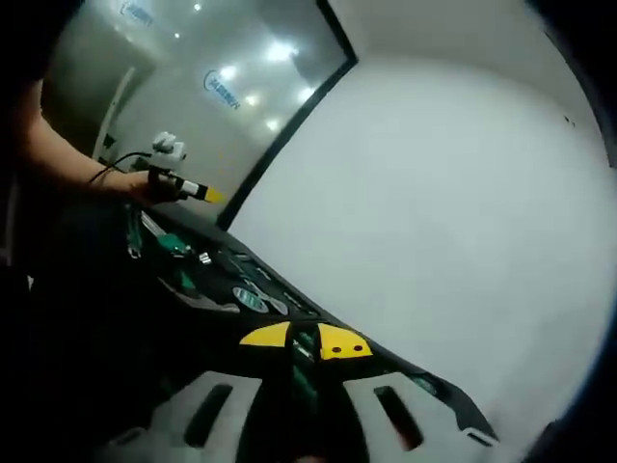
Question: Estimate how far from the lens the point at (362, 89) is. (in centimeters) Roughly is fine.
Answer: Somewhere near 96cm.

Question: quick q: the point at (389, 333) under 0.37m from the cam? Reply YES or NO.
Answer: NO

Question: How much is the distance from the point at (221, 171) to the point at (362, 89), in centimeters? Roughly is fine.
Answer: Best guess: 92cm.

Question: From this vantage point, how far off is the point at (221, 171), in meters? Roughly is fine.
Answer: I'd estimate 0.90m.

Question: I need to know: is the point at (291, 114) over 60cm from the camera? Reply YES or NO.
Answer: YES

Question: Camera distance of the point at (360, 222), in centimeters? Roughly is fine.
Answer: Somewhere near 70cm.

